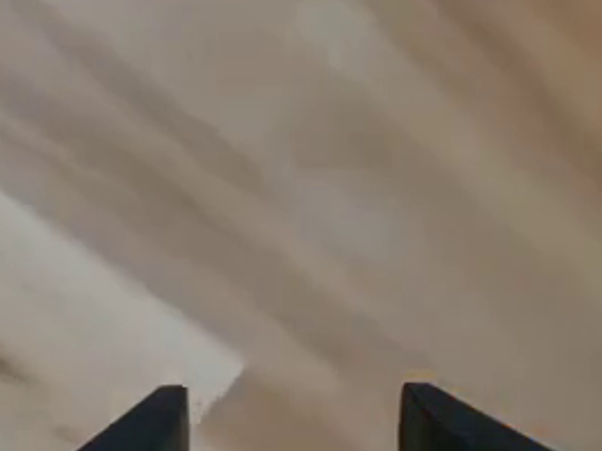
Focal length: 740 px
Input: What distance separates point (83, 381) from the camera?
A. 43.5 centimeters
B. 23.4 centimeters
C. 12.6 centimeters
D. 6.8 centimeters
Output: B
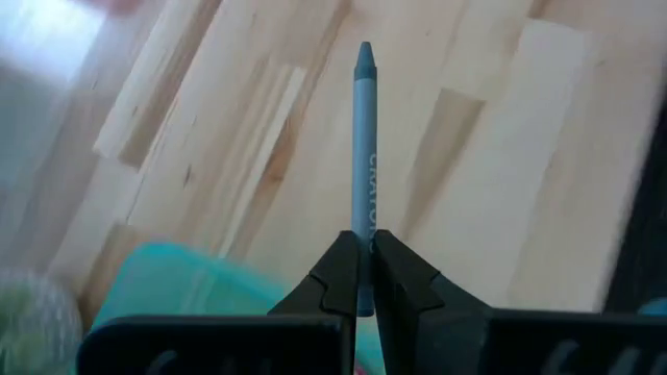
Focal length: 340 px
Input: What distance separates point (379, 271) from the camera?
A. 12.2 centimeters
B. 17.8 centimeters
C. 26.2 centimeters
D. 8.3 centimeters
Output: D
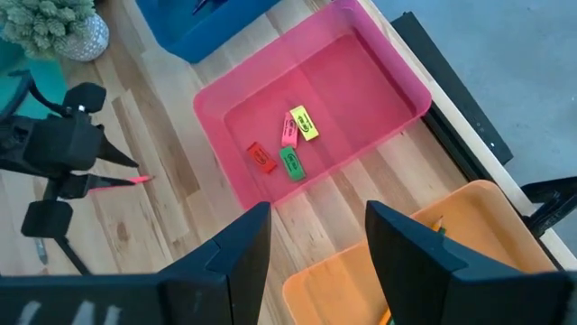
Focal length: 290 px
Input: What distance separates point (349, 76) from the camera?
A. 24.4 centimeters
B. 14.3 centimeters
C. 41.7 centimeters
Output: C
